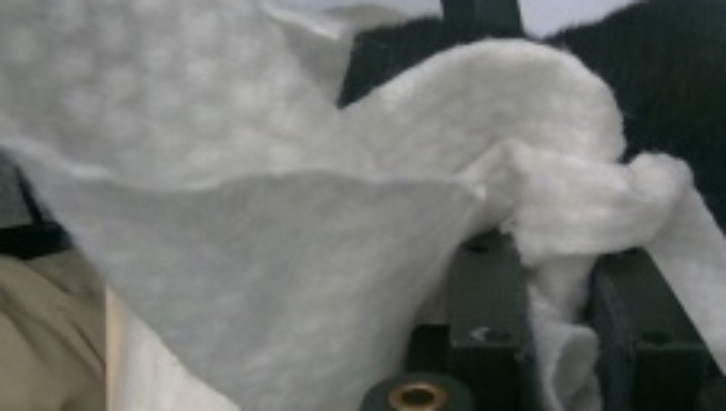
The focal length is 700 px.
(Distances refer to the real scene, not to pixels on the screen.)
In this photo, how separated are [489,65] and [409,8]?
34.0 cm

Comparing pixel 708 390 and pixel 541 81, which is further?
pixel 541 81

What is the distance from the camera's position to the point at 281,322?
8.7 cm

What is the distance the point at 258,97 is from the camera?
0.08 meters

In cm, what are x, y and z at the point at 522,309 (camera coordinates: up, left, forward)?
(-1.2, -1.8, 7.8)

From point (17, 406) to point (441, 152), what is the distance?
0.38 metres

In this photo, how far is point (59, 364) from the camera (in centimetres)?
41.3

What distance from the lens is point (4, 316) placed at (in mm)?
420

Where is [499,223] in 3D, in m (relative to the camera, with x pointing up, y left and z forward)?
(-0.003, -0.020, 0.099)

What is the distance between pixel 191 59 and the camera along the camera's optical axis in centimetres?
7.7

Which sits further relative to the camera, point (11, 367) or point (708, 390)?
point (11, 367)

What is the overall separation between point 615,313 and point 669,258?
0.03 metres

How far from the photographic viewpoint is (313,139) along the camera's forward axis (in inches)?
3.24

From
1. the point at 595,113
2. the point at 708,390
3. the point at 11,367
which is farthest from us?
the point at 11,367

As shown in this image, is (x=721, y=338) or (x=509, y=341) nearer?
(x=509, y=341)

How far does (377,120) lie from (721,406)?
0.05 metres

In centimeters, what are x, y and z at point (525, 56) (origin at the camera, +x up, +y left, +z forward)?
(2.0, -2.1, 9.0)

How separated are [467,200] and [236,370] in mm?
36

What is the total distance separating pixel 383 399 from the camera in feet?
0.22

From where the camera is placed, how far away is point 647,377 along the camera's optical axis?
0.07 meters

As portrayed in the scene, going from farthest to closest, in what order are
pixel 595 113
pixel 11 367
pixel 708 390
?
pixel 11 367, pixel 595 113, pixel 708 390

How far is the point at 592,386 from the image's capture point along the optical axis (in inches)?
3.27
